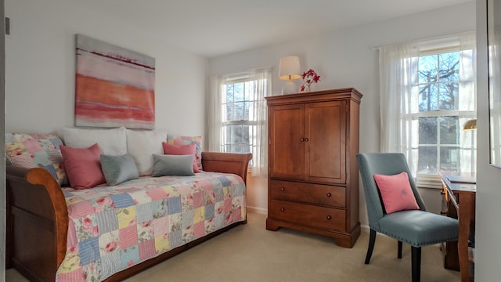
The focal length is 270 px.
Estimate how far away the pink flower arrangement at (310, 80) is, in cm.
327.5
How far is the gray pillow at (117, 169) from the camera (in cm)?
239.6
